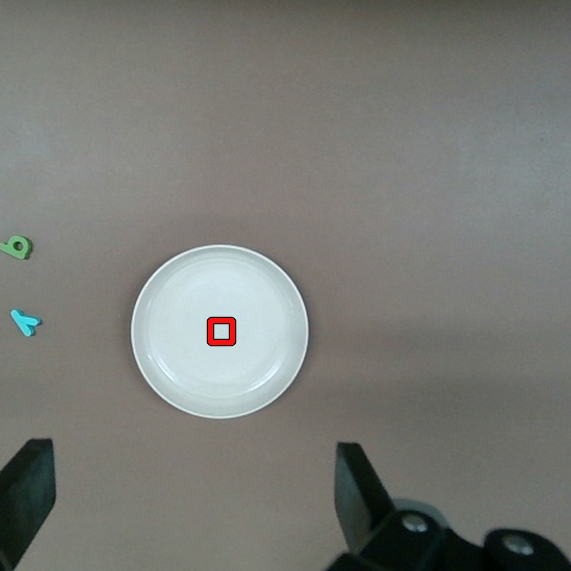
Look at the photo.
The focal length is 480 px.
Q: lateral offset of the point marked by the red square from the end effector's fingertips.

0.1in right

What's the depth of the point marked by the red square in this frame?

~21.8in

